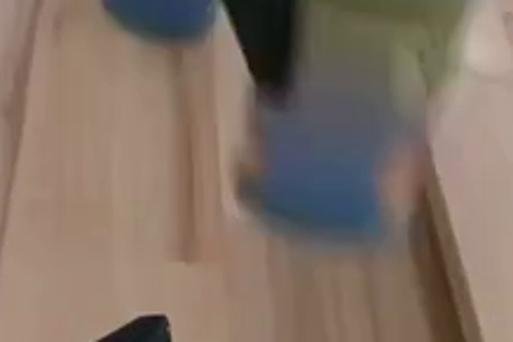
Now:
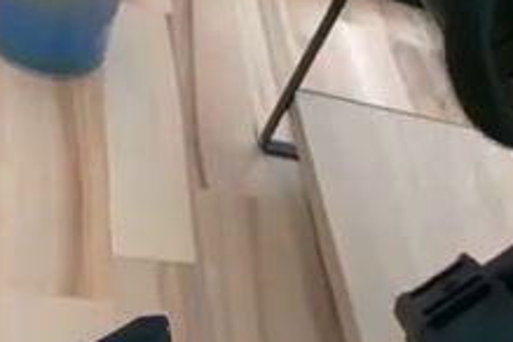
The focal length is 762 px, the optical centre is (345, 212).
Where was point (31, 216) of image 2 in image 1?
[145, 181]
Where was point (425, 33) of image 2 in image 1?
out of view
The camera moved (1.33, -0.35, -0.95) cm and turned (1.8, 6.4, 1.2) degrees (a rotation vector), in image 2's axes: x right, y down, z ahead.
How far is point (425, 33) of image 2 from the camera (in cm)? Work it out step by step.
Same point in image 1: out of view, so can't triangulate
Estimated depth: about 65.1 cm
